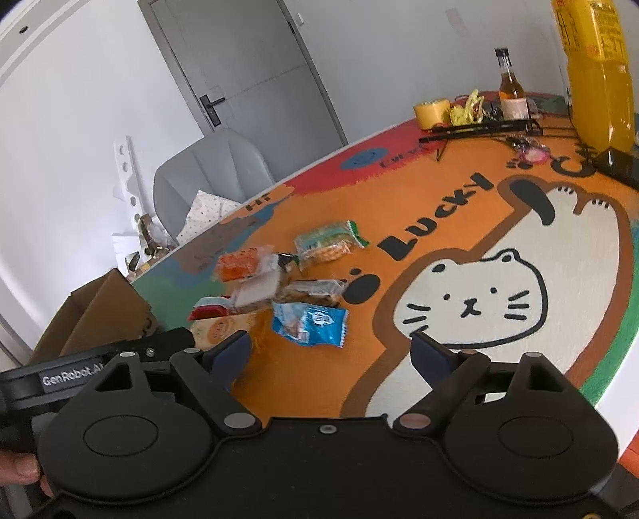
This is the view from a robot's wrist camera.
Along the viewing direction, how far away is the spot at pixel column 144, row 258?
I'd say 1.667 m.

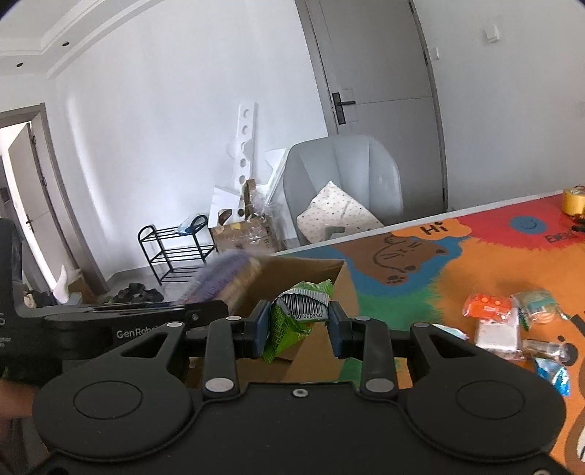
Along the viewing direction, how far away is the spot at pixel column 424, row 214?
I'd say 2.025 m.

